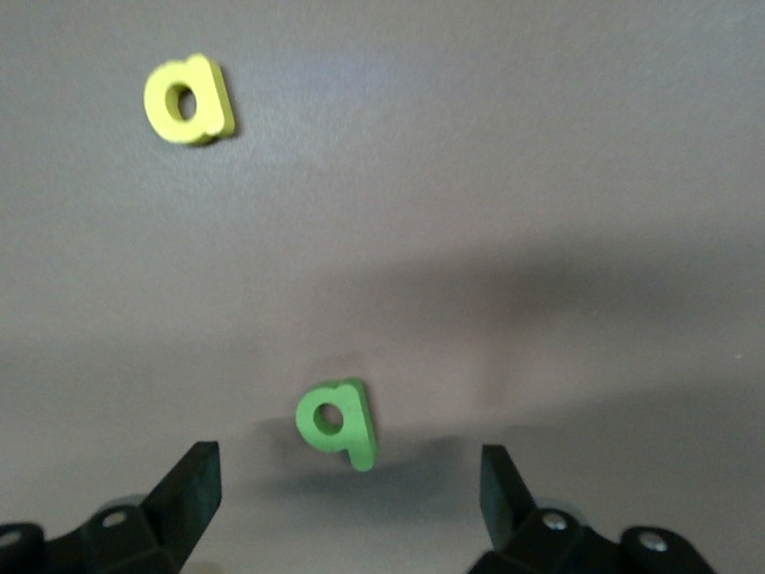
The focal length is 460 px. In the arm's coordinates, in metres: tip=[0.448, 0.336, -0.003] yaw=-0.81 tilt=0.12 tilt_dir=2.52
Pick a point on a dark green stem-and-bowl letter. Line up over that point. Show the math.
Dark green stem-and-bowl letter: at (336, 422)
Spot straight below the gripper: (355, 457)
Offset right in the image ≈ -0.007 m
Offset up in the image ≈ 0.010 m
Image right, in the arm's axes = (cos(yaw), sin(yaw)) = (cos(-0.81), sin(-0.81)) = (0.689, -0.724)
Image up, in the arm's axes = (-sin(yaw), cos(yaw)) = (0.724, 0.689)
Move = offset right * image right + offset up * image up = -0.007 * (0.689, -0.724) + 0.010 * (0.724, 0.689) = (0.002, 0.012) m
New position = tip + move = (0.448, 0.336) + (0.002, 0.012) = (0.450, 0.348) m
Distance to move = sqrt(0.002^2 + 0.012^2) = 0.012 m
Lined up before the move (within 0.02 m)? 0.012 < 0.02, so yes
